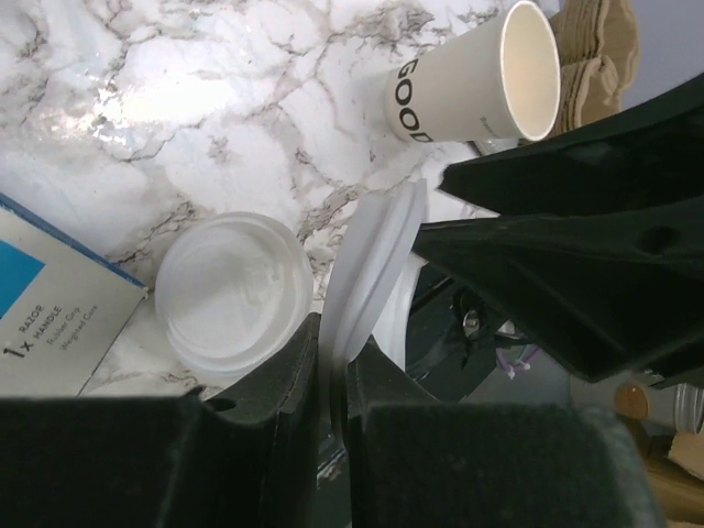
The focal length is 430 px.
Which way, rightward or leftward in the camera's view, must the thin white plastic lid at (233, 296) be slid to knock into the cup?
a: leftward
b: rightward
Answer: b: rightward
Suppose the thin white plastic lid is centered in the frame; which way should the camera turn to center the cup instead, right or left?
a: left
b: right
Answer: b: right
